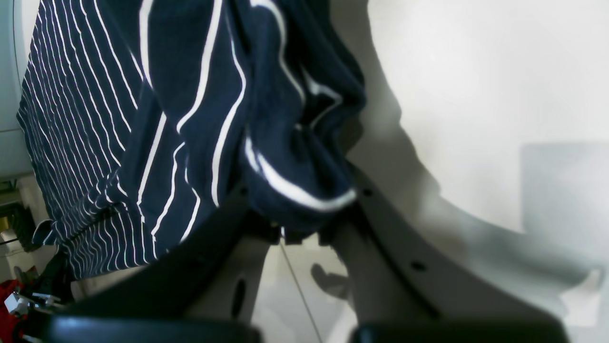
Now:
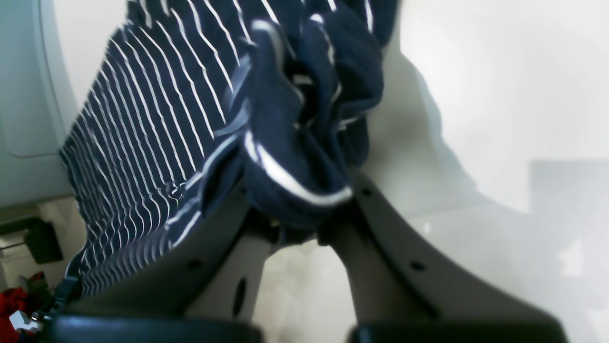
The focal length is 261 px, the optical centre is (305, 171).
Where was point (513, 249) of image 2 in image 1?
[507, 138]
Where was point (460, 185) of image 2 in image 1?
[413, 39]
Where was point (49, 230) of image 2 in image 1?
[28, 216]
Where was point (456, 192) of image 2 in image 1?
[406, 54]
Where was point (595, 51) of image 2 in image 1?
out of view
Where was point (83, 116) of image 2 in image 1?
[25, 79]
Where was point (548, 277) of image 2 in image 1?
[576, 183]
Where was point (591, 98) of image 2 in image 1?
out of view
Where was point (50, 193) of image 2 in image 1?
[9, 171]
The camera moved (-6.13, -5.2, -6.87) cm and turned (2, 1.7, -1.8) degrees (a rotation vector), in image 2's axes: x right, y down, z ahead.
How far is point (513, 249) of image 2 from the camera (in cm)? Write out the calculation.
Same point in image 1: (507, 138)
Lens distortion: small
Corrected for the turn = (507, 138) rotated by (-2, -1.7, 1.8) degrees = (495, 154)
Disparity in y = 154 - 249 = -95 px
Pixels from centre = 154 - 171 = -17 px
Depth = (focal length * move down - pixels from centre * move ahead) / disparity = (261 * (-5.2) - (-17) * (-6.87)) / (-95) = (-1357.2 - 116.79) / (-95) = -1473.99 / (-95) = 15.5 cm
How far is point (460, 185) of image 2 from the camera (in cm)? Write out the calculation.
Same point in image 1: (413, 39)
Lens distortion: small
Corrected for the turn = (413, 39) rotated by (-2, -1.7, 1.8) degrees = (406, 55)
Disparity in y = 55 - 185 = -130 px
Pixels from centre = 55 - 171 = -116 px
Depth = (focal length * move down - pixels from centre * move ahead) / disparity = (261 * (-5.2) - (-116) * (-6.87)) / (-130) = (-1357.2 - 796.92) / (-130) = -2154.12 / (-130) = 16.6 cm
